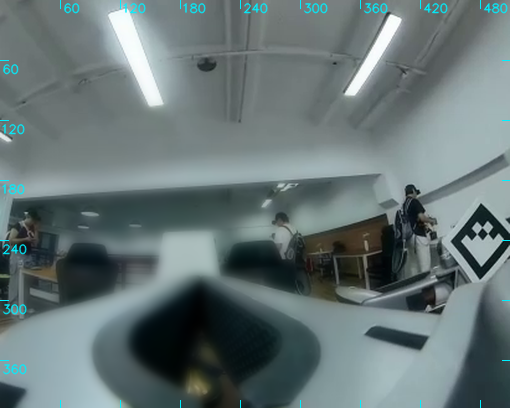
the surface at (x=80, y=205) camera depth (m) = 4.1
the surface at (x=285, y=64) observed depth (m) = 2.4
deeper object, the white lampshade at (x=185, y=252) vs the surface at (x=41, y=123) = surface at (x=41, y=123)
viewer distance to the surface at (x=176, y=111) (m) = 3.1
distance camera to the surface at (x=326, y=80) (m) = 2.8
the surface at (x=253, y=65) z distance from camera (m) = 2.2
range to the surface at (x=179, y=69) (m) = 2.2
